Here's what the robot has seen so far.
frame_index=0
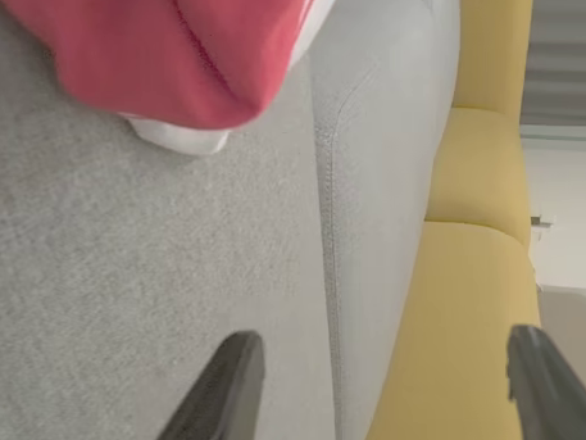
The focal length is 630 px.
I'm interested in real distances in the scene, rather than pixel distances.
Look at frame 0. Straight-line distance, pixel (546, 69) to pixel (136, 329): 153 in.
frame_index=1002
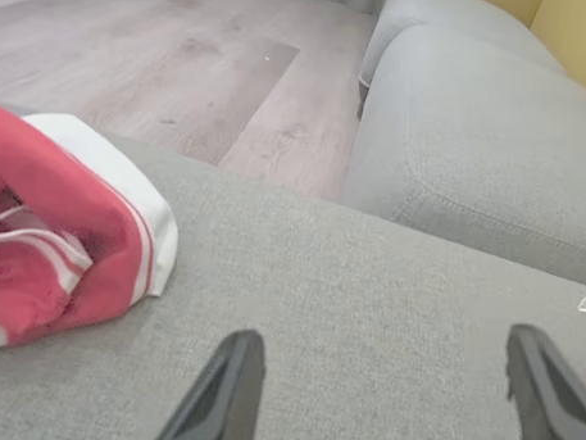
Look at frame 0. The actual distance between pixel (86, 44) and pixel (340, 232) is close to 22 in.
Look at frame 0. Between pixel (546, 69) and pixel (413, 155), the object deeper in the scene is pixel (546, 69).
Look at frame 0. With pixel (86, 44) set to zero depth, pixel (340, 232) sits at 22 in.
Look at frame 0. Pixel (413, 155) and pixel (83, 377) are 40 in apart.
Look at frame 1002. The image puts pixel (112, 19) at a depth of 81 in.
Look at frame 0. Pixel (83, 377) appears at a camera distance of 7 in.
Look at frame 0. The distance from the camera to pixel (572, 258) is 86 in.
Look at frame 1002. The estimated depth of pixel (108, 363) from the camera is 10 in.
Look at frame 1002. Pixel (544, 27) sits 98 in from the camera.
